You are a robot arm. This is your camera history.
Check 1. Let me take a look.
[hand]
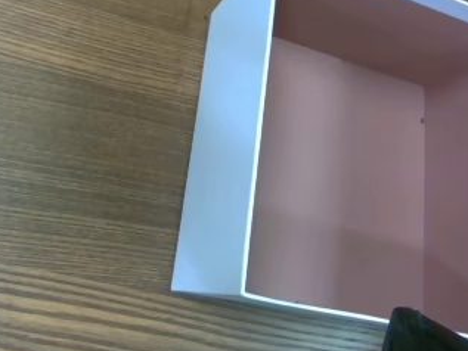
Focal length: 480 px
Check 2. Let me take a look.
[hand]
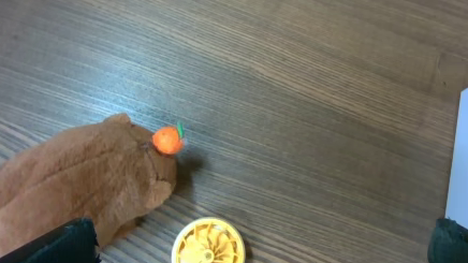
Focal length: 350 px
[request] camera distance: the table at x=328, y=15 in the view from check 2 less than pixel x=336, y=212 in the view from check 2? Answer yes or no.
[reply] no
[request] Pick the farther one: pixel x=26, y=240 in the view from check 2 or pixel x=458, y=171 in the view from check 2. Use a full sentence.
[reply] Looking at pixel x=26, y=240 in the view from check 2 and pixel x=458, y=171 in the view from check 2, the one further back is pixel x=458, y=171 in the view from check 2.
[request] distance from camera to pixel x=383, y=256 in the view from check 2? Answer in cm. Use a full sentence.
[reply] Measured from the camera, pixel x=383, y=256 in the view from check 2 is 27 centimeters away.
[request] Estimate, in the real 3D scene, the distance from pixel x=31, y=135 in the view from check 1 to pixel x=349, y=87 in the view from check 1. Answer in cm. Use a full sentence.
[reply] distance from pixel x=31, y=135 in the view from check 1 to pixel x=349, y=87 in the view from check 1 is roughly 23 centimeters
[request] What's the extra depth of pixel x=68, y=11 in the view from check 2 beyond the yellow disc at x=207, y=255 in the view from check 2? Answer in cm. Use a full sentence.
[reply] The additional distance from the camera to pixel x=68, y=11 in the view from check 2, beyond the yellow disc at x=207, y=255 in the view from check 2, is 8 centimeters.
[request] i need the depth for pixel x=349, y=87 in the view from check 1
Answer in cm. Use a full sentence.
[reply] The camera's distance to pixel x=349, y=87 in the view from check 1 comes out to 37 centimeters.
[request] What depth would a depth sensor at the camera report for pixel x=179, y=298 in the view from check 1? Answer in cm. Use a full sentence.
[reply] Looking through the camera, pixel x=179, y=298 in the view from check 1 is about 29 centimeters away.
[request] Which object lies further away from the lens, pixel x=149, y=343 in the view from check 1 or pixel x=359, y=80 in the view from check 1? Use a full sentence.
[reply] Of pixel x=149, y=343 in the view from check 1 and pixel x=359, y=80 in the view from check 1, the more distant from the viewpoint is pixel x=359, y=80 in the view from check 1.
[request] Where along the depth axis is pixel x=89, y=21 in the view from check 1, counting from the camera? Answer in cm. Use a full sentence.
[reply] From the lens, pixel x=89, y=21 in the view from check 1 is about 29 centimeters away.
